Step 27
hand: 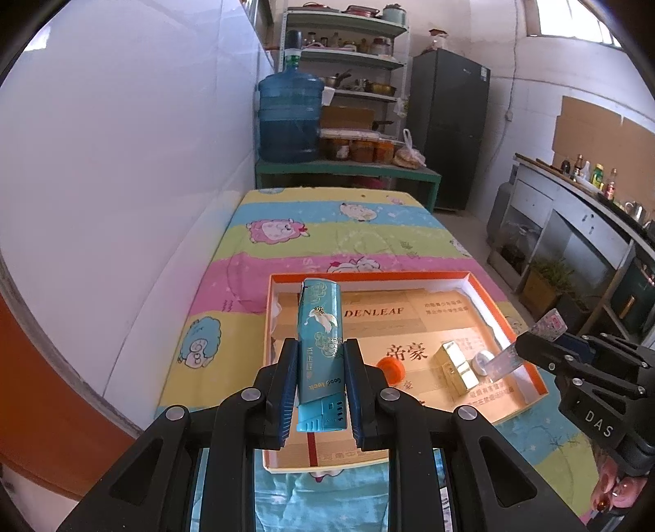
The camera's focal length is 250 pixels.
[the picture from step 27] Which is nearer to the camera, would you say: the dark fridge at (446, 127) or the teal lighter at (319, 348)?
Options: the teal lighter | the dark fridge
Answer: the teal lighter
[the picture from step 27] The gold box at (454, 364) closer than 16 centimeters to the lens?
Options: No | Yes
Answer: No
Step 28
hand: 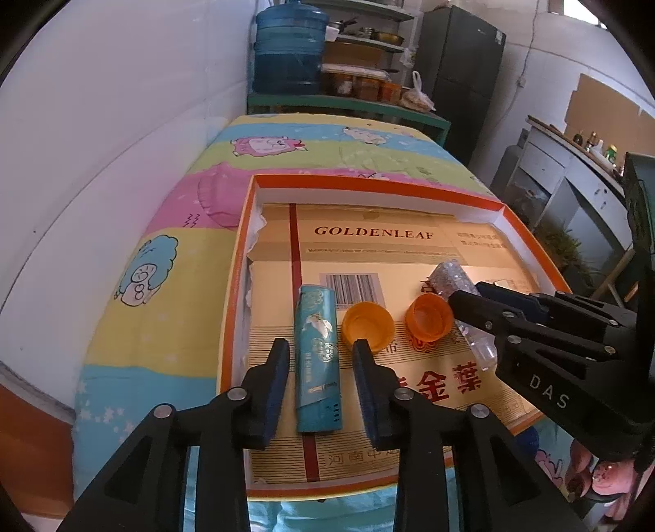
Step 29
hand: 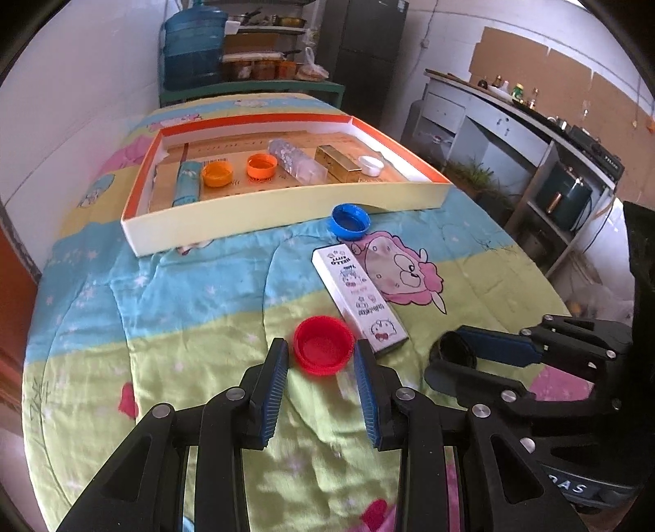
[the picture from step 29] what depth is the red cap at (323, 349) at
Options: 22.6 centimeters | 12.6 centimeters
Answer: 12.6 centimeters
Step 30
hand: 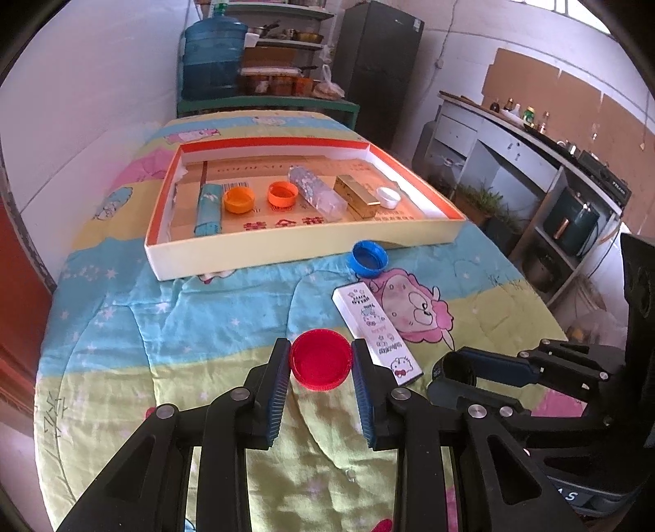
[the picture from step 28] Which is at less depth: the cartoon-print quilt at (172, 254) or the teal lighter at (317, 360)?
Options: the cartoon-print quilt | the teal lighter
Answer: the teal lighter
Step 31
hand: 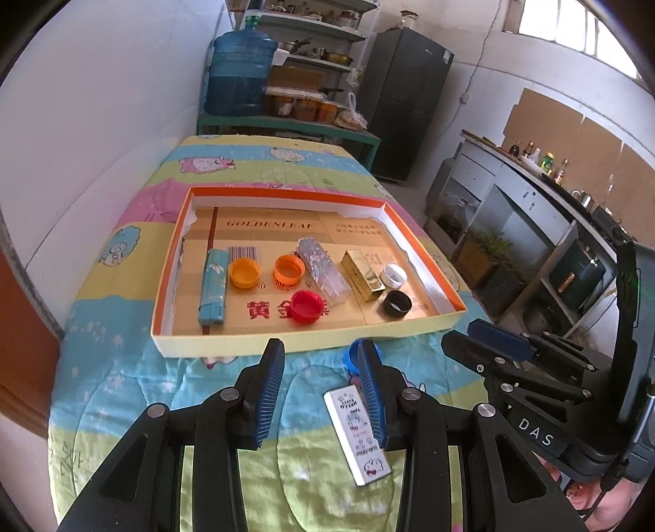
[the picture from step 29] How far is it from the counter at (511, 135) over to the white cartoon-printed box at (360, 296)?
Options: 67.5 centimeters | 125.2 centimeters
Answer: 125.2 centimeters
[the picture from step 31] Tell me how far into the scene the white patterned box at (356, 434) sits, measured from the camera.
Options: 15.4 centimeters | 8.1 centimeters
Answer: 15.4 centimeters
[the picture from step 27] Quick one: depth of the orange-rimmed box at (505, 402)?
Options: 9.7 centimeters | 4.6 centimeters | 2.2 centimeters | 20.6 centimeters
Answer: 20.6 centimeters
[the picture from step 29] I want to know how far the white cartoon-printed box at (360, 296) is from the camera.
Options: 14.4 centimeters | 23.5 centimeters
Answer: 14.4 centimeters
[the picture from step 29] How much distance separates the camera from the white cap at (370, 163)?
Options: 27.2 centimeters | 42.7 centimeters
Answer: 27.2 centimeters
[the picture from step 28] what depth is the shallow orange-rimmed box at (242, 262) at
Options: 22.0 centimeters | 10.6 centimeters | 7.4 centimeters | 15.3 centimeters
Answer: 15.3 centimeters
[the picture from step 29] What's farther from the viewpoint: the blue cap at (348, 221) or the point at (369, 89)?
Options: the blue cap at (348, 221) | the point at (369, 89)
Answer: the point at (369, 89)
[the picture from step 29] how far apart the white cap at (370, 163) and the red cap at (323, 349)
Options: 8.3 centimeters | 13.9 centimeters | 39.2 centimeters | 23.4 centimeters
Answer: 23.4 centimeters
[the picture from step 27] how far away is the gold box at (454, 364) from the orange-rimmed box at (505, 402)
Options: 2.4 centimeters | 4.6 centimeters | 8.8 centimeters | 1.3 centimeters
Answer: 8.8 centimeters
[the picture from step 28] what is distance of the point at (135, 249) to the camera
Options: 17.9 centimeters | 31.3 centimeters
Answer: 17.9 centimeters
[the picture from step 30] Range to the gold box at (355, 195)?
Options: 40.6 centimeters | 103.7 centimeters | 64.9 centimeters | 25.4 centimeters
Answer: 25.4 centimeters
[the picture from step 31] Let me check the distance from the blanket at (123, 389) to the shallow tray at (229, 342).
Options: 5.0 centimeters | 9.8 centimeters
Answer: 9.8 centimeters
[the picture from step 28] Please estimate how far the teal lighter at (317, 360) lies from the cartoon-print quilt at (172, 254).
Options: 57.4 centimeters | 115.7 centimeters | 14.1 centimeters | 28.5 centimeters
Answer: 14.1 centimeters
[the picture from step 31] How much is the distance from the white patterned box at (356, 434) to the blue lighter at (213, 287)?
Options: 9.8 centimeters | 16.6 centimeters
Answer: 16.6 centimeters
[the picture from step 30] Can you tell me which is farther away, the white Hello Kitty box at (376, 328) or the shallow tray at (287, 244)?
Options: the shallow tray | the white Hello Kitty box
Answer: the shallow tray
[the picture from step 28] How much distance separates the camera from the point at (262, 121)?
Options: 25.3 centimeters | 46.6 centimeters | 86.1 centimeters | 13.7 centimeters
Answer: 46.6 centimeters
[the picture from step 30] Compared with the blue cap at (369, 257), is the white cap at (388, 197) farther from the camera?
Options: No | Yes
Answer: Yes
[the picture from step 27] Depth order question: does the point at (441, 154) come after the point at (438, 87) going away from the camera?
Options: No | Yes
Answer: Yes
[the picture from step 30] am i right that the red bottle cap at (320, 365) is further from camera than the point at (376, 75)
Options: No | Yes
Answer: No
